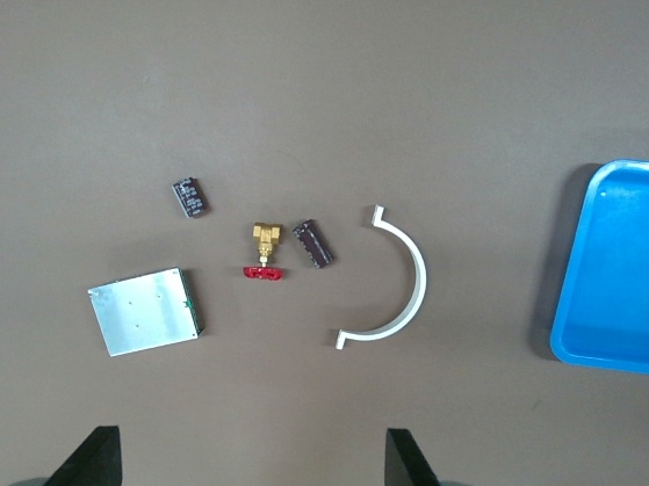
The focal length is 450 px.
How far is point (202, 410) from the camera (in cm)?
66.8
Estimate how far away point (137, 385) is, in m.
0.666
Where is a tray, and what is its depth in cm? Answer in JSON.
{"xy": [600, 324], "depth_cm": 60.6}
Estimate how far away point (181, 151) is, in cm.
59.3
